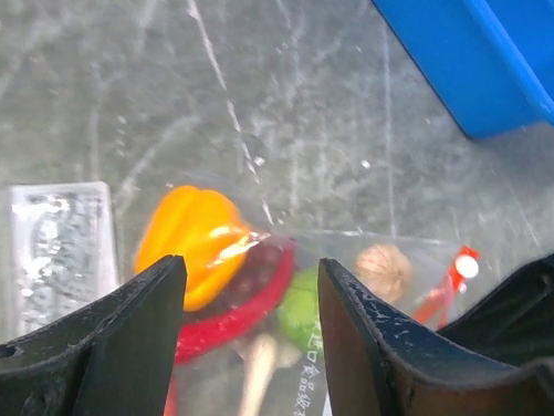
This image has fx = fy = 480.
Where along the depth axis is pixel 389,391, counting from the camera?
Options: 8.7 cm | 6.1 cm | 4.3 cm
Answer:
6.1 cm
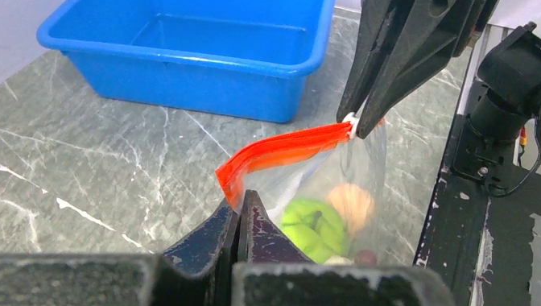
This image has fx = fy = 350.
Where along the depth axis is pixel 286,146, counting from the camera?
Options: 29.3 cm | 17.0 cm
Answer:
17.0 cm
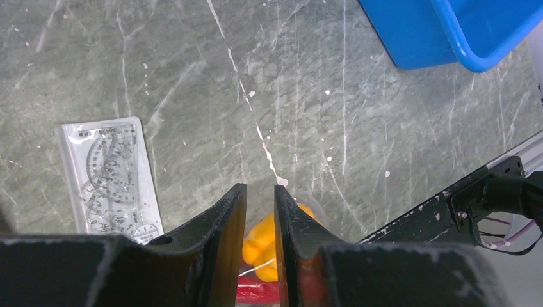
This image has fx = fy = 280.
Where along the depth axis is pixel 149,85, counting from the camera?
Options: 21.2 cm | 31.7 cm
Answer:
31.7 cm
